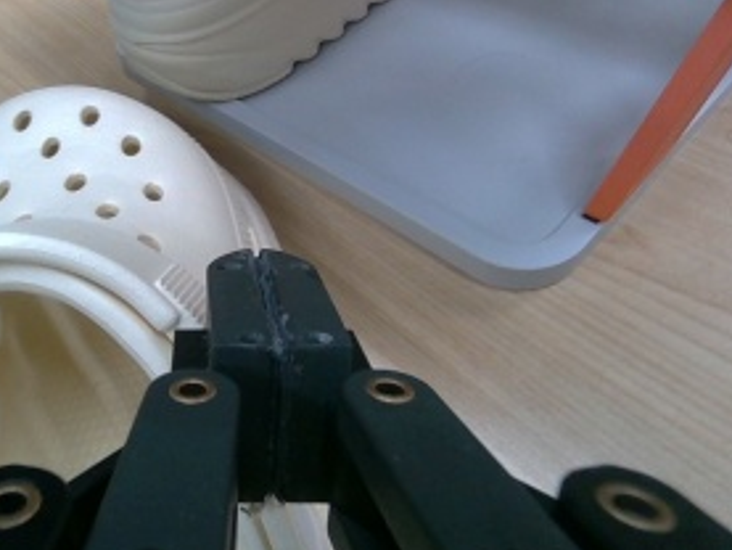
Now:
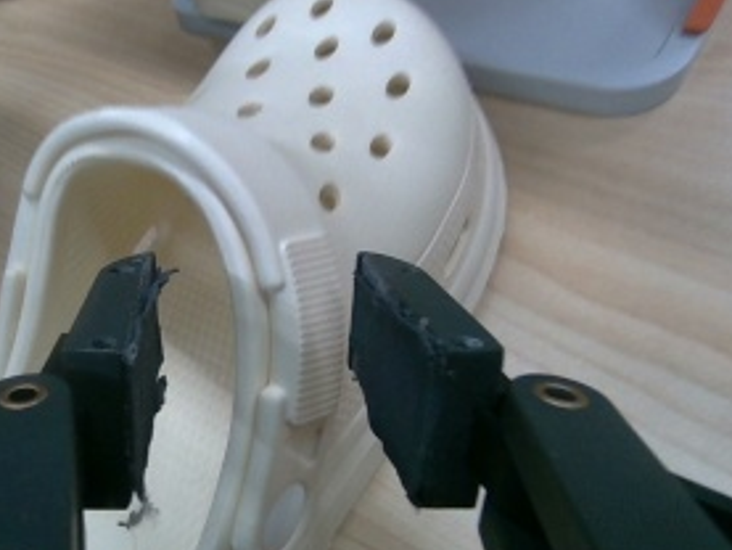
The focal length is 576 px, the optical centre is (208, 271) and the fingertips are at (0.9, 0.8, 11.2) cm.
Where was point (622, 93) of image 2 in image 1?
[506, 270]
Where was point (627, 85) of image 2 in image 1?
[512, 264]
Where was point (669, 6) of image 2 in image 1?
[583, 178]
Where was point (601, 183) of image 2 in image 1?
[460, 366]
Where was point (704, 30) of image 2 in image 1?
[604, 219]
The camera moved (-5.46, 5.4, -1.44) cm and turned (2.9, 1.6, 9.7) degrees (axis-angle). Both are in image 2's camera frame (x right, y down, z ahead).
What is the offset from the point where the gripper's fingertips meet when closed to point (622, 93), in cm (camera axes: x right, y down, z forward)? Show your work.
Match in image 1: (506, 270)
Lens distortion: small
Without the rotation = (506, 270) rotated by (-2.9, -1.6, -9.7) degrees = (484, 251)
Disparity in y = 251 − 93 = 158 px
Pixels from centre = 251 − 271 = -20 px
Depth = (focal length × move down − pixels from centre × move ahead) ÷ disparity = (576 × 5.4 − (-20) × (-1.44)) ÷ 158 = (3110.4 − 28.8) ÷ 158 = 3081.6 ÷ 158 = 19.5 cm
Right of the camera ≈ 14.2 cm
Down from the camera ≈ -6.1 cm
Offset = (right, down, depth) − fingertips = (14.2, -6.1, 19.5) − (0.9, 0.8, 11.2) = (13.3, -6.9, 8.3) cm
Is that point where the fingertips would close? no
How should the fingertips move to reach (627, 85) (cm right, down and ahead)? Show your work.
Match in image 1: (512, 264)
Lens distortion: small
Without the rotation = (512, 264) rotated by (-2.9, -1.6, -9.7) degrees = (488, 244)
Disparity in y = 244 − 85 = 159 px
Pixels from centre = 244 − 271 = -27 px
Depth = (focal length × move down − pixels from centre × move ahead) ÷ disparity = (576 × 5.4 − (-27) × (-1.44)) ÷ 159 = (3110.4 − 38.88) ÷ 159 = 3071.52 ÷ 159 = 19.3 cm
Right of the camera ≈ 14.2 cm
Down from the camera ≈ -6.3 cm
Offset = (right, down, depth) − fingertips = (14.2, -6.3, 19.3) − (0.9, 0.8, 11.2) = (13.3, -7.1, 8.1) cm
Is that point where the fingertips would close? no
